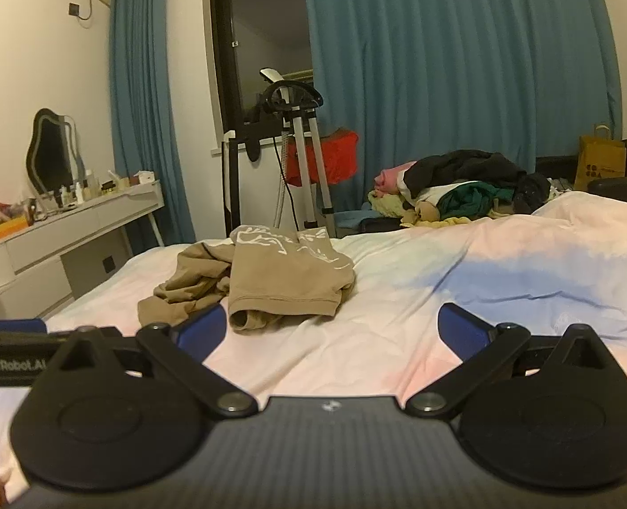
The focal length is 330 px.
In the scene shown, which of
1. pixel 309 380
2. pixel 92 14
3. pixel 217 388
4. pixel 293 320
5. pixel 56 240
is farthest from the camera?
pixel 92 14

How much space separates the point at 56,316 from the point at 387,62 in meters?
1.64

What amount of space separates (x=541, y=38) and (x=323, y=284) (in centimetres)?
178.6

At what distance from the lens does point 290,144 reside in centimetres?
122.1

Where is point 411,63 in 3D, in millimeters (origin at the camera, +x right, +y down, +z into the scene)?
(479, -945, 1386)

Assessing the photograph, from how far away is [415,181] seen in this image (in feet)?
3.99

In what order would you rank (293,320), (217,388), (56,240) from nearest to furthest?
(217,388) → (293,320) → (56,240)

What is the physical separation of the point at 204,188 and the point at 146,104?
26.26 inches

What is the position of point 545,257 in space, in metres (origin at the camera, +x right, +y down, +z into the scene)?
(0.379, 0.013, 0.444)

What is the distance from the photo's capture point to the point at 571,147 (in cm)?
131.3

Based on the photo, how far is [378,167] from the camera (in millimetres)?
1610

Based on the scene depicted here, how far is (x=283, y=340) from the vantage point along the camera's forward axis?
39.1cm

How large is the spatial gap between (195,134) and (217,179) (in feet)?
1.06

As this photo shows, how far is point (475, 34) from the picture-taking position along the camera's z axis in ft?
4.05

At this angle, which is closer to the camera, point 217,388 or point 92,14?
point 217,388

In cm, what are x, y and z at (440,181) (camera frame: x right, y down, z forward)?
(48.6, -27.6, 117.7)

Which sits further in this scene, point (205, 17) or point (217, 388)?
point (205, 17)

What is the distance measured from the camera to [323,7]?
132.2 centimetres

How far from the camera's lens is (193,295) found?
475 mm

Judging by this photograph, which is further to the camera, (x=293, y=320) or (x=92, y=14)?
(x=92, y=14)

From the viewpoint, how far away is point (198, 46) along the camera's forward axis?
162.1 cm

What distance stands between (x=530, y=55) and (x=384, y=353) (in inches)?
68.41

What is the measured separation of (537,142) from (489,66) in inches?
18.67
